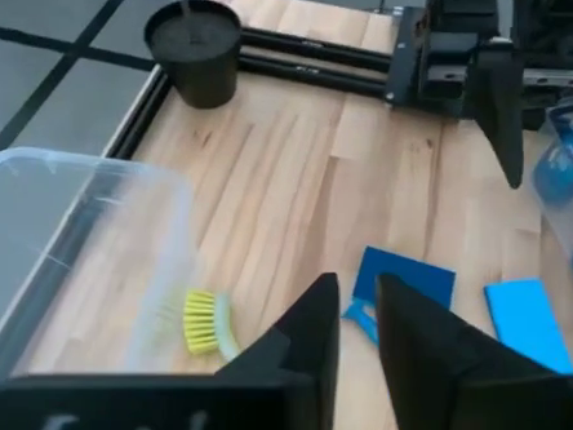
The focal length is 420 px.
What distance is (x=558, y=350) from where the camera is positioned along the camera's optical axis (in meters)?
0.41

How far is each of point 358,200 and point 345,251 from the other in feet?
0.23

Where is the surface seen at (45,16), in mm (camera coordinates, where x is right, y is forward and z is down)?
(-1109, 2033, -921)

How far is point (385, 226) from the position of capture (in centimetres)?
49.8

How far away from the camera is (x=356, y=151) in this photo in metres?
0.55

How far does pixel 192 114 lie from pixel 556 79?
17.81 inches

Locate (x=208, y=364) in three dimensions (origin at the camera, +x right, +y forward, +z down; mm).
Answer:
(-78, 429, 152)

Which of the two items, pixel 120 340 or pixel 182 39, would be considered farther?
pixel 182 39

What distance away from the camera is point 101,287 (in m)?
0.47

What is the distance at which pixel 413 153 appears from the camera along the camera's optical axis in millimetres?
551

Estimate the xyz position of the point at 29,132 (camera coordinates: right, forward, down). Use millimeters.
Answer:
(-987, 1691, -318)

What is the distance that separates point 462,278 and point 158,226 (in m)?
0.36

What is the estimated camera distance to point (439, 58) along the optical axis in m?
0.28

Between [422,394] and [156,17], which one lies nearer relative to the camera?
[422,394]

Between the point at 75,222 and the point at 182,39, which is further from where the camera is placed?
the point at 182,39

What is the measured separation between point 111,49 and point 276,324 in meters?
2.13

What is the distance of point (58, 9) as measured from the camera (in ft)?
6.76

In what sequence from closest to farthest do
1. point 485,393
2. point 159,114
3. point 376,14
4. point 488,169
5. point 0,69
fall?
point 485,393
point 488,169
point 159,114
point 376,14
point 0,69

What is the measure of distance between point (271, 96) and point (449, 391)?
58.4 centimetres

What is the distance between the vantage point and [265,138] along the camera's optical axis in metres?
0.57

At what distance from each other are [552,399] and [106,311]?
0.48 metres

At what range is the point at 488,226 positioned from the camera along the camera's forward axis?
0.49 meters

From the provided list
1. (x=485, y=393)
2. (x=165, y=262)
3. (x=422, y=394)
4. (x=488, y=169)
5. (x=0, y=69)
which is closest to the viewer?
(x=485, y=393)
